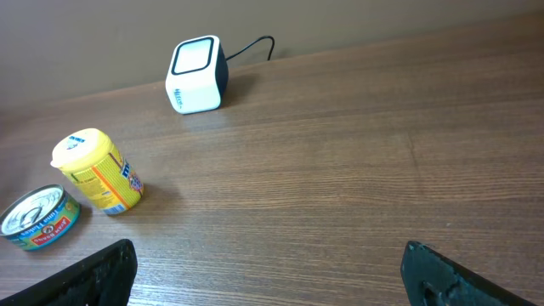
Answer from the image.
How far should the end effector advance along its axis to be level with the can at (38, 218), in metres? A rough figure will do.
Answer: Approx. 0.17 metres
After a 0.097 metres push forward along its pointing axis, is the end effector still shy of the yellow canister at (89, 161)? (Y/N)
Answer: Y
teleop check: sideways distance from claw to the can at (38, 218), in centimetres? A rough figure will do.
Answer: Left 26 centimetres
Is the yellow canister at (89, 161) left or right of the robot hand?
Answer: Left
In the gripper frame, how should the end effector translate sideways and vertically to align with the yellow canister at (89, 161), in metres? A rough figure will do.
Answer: Left 0.18 metres, down 0.05 metres
